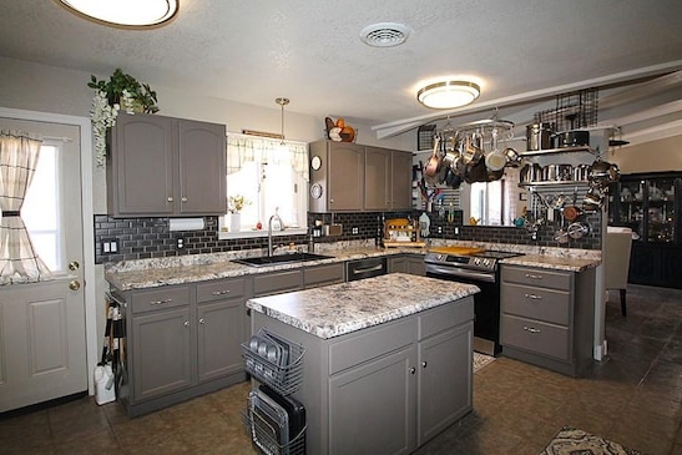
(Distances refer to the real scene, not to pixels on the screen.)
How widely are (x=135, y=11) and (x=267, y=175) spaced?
2474 mm

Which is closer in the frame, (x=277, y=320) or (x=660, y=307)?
(x=277, y=320)

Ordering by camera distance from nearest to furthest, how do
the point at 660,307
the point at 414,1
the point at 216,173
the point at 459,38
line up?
the point at 414,1, the point at 459,38, the point at 216,173, the point at 660,307

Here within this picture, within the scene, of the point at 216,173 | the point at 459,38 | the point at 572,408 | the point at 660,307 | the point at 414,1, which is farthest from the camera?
the point at 660,307

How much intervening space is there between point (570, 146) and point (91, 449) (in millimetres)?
4430

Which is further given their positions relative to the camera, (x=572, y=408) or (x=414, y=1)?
(x=572, y=408)

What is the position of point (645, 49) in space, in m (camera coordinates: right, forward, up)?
(1.99, 2.51, 1.17)

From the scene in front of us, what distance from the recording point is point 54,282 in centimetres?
289

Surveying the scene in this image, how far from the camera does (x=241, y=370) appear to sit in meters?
3.22

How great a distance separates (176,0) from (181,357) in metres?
2.35

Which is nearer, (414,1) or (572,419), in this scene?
(414,1)

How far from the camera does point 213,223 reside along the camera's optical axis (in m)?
3.67

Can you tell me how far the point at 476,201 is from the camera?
4670 millimetres

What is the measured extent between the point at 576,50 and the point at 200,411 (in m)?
3.59

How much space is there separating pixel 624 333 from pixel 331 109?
4.18 metres

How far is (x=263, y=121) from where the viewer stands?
402cm

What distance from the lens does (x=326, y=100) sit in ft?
12.4

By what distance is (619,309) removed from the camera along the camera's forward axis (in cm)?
544

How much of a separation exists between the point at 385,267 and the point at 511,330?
143cm

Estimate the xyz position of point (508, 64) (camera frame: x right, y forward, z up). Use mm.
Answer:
(1221, 2804, 1194)

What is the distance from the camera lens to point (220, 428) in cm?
257

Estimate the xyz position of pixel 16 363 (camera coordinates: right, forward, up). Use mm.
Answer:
(-2291, 2739, -960)

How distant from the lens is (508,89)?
3.40 meters
